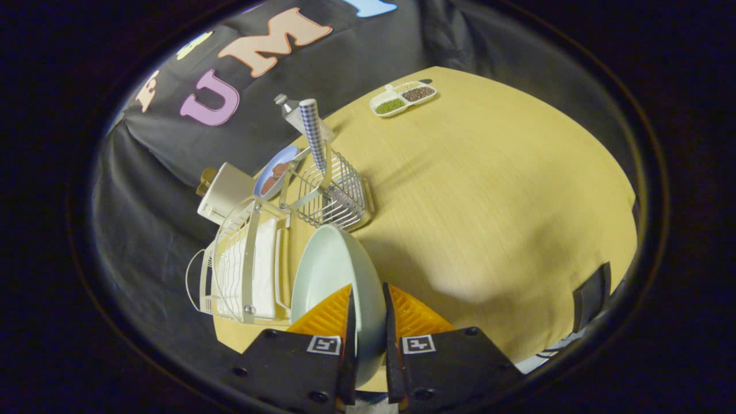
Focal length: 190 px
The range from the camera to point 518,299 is 11.1 cm.
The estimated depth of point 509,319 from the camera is 10.6 cm.
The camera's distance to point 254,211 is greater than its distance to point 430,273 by 11.5 cm.
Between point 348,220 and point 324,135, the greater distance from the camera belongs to point 324,135.
